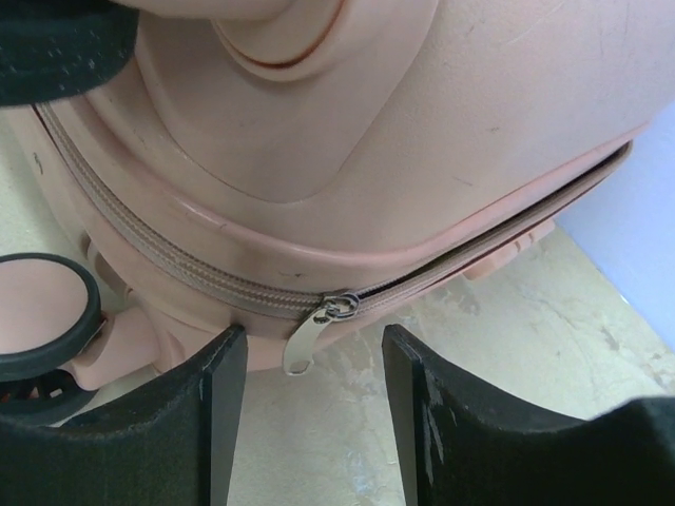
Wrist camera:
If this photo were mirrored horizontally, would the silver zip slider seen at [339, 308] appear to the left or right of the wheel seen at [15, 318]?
left
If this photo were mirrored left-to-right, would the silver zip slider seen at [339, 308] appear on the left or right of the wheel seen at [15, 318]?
left
